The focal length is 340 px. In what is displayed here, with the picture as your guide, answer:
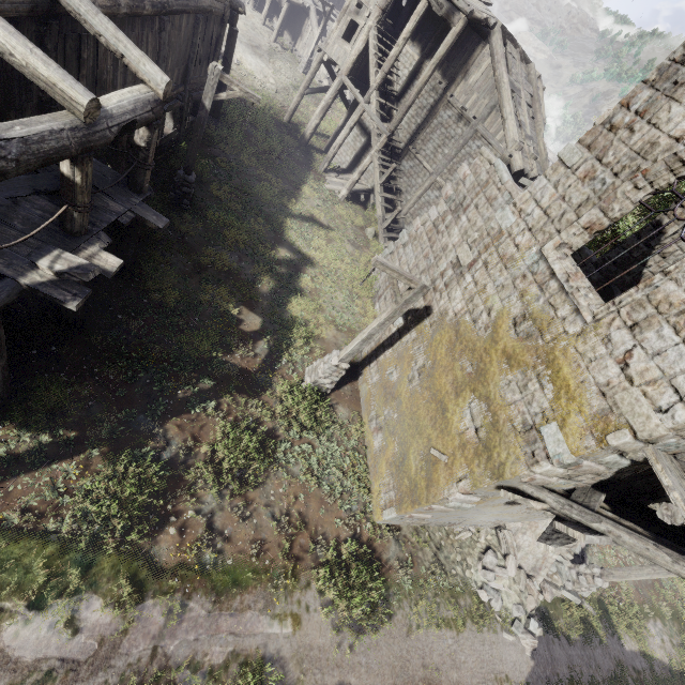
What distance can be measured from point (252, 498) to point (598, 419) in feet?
24.0

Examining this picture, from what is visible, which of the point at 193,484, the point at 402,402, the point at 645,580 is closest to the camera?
the point at 193,484

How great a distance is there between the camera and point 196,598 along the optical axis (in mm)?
6535

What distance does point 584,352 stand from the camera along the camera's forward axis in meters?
5.99

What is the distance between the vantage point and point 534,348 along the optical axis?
681cm

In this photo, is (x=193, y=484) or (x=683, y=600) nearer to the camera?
(x=193, y=484)

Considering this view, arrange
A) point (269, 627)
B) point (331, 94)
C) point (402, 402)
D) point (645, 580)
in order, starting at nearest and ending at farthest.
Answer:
1. point (269, 627)
2. point (402, 402)
3. point (645, 580)
4. point (331, 94)

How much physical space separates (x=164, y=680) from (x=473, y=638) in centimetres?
712

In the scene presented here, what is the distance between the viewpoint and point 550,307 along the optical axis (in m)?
6.79

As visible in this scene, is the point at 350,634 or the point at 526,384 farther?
the point at 350,634

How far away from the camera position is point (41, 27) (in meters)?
6.48

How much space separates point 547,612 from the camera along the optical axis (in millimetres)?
10195

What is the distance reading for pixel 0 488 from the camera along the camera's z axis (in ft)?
20.5

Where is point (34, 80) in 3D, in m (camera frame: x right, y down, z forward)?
(-4.58, -3.89, 5.10)

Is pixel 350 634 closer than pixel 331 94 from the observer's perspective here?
Yes

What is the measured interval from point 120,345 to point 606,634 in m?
16.8

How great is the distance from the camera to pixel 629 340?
5.48m

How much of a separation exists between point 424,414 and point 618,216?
5747 millimetres

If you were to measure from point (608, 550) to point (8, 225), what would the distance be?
20.2 m

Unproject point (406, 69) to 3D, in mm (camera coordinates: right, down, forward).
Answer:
(3495, -15008, 18797)

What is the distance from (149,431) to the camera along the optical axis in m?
8.09

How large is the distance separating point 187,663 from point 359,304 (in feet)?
39.0

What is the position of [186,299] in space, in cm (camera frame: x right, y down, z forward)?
(-486, -135, 1070)
